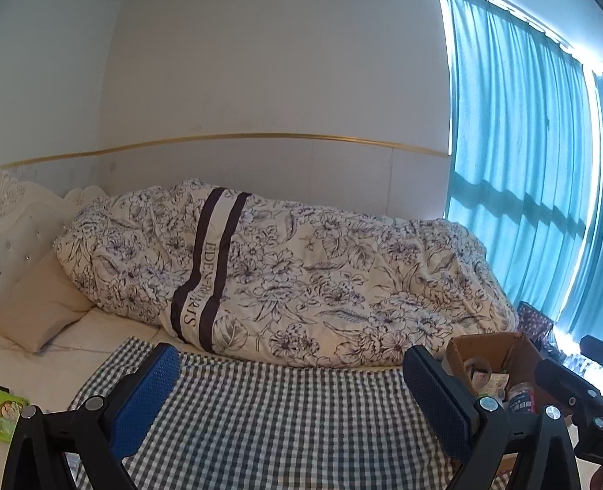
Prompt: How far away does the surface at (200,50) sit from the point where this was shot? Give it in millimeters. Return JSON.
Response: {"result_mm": 1148}

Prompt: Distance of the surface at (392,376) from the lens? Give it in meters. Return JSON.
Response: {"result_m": 0.558}

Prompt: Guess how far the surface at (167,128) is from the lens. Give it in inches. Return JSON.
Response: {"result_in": 50.2}

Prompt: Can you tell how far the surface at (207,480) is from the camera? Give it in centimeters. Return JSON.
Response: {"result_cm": 29.8}

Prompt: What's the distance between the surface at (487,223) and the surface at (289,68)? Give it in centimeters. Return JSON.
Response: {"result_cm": 140.4}

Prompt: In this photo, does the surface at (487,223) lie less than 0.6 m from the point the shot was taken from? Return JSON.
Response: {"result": false}

